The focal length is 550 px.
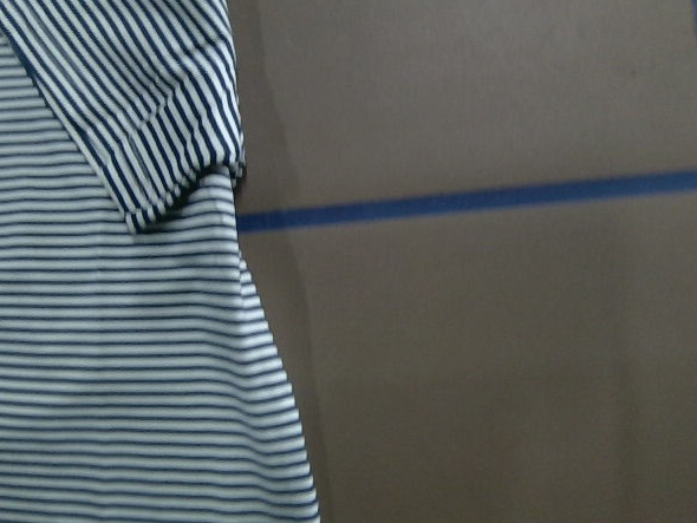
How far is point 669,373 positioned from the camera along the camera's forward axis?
0.788 ft

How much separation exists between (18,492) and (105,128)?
186 millimetres

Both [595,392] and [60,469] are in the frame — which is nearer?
[595,392]

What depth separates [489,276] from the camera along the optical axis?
0.252 meters

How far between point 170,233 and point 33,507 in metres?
0.151

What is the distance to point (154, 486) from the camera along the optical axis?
0.850 feet

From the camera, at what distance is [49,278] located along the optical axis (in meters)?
0.272

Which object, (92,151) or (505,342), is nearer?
(505,342)

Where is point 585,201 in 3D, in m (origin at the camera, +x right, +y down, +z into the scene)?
(0.108, -0.027, 0.249)

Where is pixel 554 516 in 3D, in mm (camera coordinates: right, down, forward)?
(91, 113, 242)

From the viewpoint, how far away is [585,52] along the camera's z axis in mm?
253

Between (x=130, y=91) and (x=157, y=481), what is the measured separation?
0.190 metres

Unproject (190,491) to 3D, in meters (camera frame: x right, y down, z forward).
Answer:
(-0.074, 0.108, 0.257)

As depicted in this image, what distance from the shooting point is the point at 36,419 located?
266mm

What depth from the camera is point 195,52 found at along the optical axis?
0.264 m

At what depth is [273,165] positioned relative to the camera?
0.268 m

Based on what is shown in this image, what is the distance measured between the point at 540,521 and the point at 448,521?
40 millimetres

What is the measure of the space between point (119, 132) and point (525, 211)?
0.199 m

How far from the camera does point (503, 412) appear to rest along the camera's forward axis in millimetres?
248

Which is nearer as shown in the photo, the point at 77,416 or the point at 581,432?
the point at 581,432

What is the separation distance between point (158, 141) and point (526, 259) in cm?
18.2
